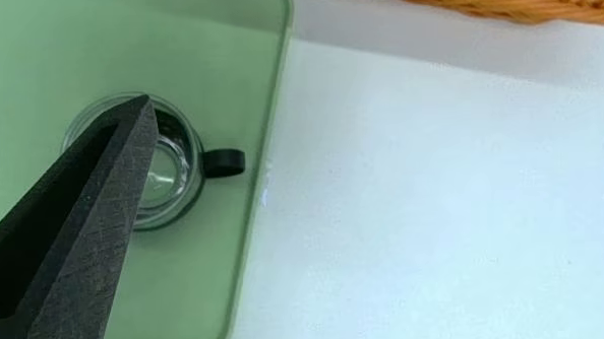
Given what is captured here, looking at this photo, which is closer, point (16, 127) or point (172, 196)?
point (172, 196)

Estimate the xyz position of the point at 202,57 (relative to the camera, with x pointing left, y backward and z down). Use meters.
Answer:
(0.065, -0.438, -0.074)

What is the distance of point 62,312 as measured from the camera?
0.08m

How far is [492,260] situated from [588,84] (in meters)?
0.14

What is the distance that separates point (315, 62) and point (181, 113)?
3.96 inches

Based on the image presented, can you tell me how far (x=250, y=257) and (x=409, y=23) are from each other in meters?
0.19

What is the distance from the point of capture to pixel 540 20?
439mm

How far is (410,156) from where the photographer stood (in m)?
0.43

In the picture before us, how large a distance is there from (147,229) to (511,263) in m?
0.23

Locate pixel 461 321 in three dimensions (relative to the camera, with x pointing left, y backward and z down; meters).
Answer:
(-0.098, -0.404, 0.094)

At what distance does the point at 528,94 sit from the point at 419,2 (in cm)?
9.8

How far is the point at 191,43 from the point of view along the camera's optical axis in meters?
0.44

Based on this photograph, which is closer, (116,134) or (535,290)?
(116,134)

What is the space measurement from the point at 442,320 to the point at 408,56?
0.17 m

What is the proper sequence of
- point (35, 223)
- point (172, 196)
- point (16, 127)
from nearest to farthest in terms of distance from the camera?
point (35, 223), point (172, 196), point (16, 127)

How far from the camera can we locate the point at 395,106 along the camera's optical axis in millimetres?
434

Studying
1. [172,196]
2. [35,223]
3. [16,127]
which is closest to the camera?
[35,223]

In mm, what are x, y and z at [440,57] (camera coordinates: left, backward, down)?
(-95, -443, -77)

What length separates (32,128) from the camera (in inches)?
16.79

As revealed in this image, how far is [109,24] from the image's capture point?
0.44 m

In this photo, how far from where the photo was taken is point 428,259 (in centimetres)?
41.2

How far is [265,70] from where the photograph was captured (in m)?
0.44
